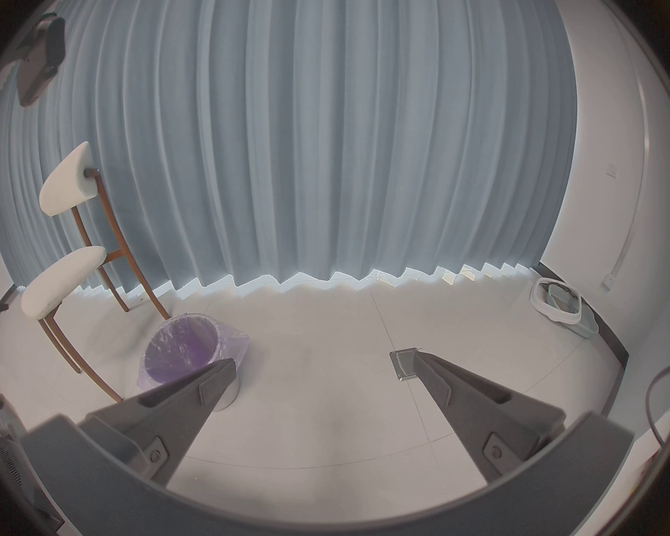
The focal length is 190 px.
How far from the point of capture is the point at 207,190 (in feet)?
2.251

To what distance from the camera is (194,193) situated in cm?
65.0

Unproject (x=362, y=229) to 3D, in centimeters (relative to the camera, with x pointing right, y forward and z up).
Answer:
(12.0, 81.0, 16.6)

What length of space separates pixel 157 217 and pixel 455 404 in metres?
1.055

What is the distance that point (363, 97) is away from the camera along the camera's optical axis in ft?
1.732

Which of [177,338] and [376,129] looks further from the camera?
[376,129]

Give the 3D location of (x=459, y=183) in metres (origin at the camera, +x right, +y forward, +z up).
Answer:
(0.553, 0.721, 0.370)

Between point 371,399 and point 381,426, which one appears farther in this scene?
point 371,399

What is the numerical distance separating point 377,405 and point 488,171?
1045 millimetres

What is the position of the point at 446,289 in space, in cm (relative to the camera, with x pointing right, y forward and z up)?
(57.3, 89.8, -11.1)

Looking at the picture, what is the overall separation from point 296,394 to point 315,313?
0.333m

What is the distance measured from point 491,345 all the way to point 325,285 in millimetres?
786

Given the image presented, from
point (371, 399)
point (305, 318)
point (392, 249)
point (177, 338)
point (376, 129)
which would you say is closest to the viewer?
point (177, 338)

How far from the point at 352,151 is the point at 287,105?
293 mm

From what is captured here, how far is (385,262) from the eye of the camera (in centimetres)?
94.6

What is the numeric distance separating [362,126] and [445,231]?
0.608m

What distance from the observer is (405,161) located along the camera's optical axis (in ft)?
2.228

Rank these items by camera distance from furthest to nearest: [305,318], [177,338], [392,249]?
[392,249] → [305,318] → [177,338]

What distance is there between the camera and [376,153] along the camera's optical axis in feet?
2.077

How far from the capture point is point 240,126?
56.1 centimetres

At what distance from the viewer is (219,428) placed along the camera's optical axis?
15.40 inches

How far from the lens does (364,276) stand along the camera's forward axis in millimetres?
962
